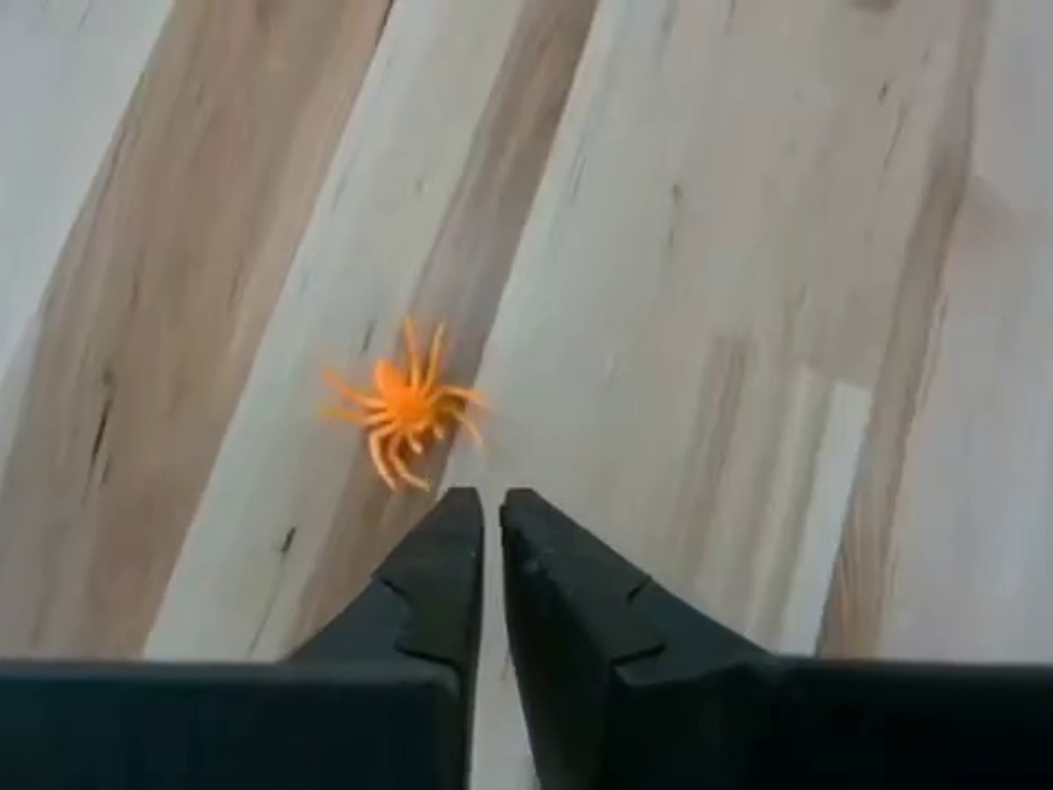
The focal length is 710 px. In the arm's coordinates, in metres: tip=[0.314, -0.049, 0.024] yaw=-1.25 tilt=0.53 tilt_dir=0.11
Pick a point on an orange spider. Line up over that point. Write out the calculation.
Orange spider: pixel (404, 407)
Going straight down, the gripper lands at: (462, 524)
Gap right in the image ≈ -0.012 m
Gap up in the image ≈ 0.023 m
Image right, in the arm's axes = (cos(yaw), sin(yaw)) = (cos(-1.25), sin(-1.25)) = (0.315, -0.949)
Image up, in the arm's axes = (-sin(yaw), cos(yaw)) = (0.949, 0.315)
Move = gap right × image right + gap up × image up = -0.012 × (0.315, -0.949) + 0.023 × (0.949, 0.315) = (0.018, 0.019) m
New position = tip + move = (0.314, -0.049) + (0.018, 0.019) = (0.332, -0.030) m
Distance to move = √(0.018² + 0.019²) = 0.026 m
Lined up to begin with (within 0.02 m)? 0.026 ≥ 0.02, so no
